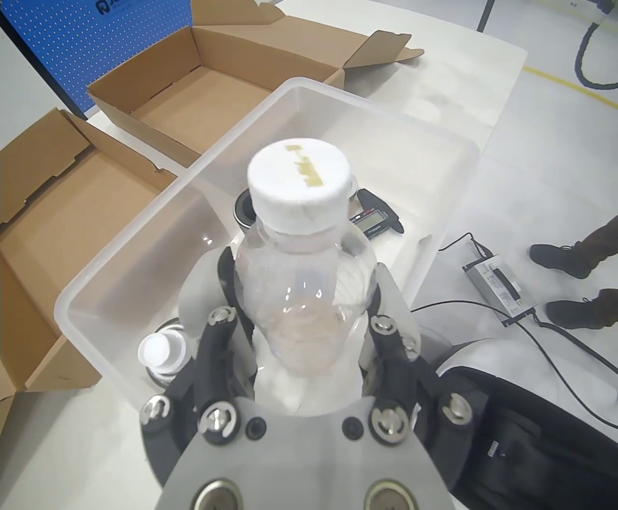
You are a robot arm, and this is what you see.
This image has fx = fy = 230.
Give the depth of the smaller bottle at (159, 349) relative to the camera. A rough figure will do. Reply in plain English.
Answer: I'd say 11 centimeters.
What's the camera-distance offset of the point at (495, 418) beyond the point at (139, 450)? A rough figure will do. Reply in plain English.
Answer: Roughly 38 centimeters farther from the camera.
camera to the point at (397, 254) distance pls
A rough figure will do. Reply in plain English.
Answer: About 25 centimeters.
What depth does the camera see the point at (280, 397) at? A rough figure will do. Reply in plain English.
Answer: Estimated at 20 centimeters.
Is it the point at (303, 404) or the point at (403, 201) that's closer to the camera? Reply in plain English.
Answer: Going with the point at (303, 404).
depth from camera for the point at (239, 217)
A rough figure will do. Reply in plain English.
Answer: The point at (239, 217) sits about 19 centimeters away.
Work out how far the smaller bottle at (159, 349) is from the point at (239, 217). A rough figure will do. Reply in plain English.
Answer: Straight line: 12 centimeters.
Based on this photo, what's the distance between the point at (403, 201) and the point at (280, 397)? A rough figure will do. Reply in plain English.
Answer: Best guess: 26 centimeters.
